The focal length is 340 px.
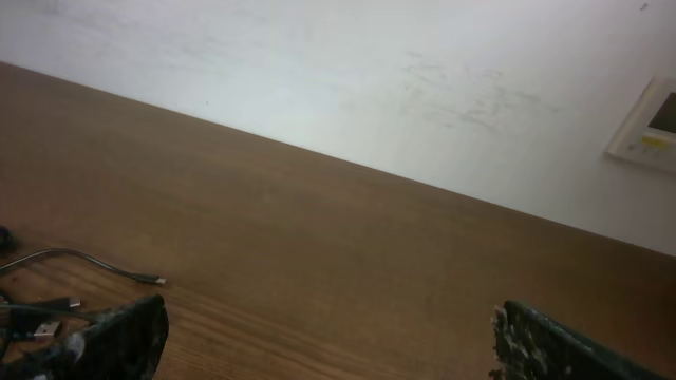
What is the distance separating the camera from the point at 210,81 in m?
0.620

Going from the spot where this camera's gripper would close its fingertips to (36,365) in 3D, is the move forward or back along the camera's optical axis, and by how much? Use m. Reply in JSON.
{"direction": "back", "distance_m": 0.038}

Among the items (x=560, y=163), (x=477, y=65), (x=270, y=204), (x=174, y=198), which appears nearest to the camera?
(x=174, y=198)

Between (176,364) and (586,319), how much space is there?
439mm

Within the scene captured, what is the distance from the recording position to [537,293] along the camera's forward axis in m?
0.422

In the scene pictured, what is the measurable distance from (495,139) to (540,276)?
0.762 feet

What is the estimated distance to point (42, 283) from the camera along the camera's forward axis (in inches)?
10.88

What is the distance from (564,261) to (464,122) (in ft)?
0.853

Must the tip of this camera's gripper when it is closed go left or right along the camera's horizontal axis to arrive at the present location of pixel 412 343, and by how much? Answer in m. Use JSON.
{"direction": "right", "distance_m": 0.071}

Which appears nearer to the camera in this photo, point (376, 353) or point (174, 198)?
point (376, 353)

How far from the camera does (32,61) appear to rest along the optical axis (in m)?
0.664

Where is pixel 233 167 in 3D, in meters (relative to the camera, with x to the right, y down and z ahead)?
(-0.153, -0.034, 0.519)

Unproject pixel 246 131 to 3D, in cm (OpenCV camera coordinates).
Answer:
(-16.8, -11.0, 65.0)

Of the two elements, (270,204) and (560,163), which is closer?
(270,204)

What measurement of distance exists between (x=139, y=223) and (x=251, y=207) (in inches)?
5.00

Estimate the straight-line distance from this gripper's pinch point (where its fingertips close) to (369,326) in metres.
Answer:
0.242

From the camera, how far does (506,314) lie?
91 mm

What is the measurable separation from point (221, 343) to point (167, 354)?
3.8 cm

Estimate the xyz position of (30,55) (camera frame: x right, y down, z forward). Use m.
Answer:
(-0.591, -0.260, 0.658)

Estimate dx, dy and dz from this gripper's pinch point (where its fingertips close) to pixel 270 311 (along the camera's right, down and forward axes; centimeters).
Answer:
(-5.7, 7.4, 21.0)

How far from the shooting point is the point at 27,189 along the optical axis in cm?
36.9

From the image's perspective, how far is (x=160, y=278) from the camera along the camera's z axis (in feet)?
1.010

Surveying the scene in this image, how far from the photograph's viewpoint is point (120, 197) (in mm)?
394

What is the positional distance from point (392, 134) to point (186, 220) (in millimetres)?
370

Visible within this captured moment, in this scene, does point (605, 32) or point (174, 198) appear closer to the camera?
point (174, 198)

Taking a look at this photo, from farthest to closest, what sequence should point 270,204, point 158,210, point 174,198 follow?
point 270,204
point 174,198
point 158,210

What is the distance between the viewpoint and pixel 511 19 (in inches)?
19.45
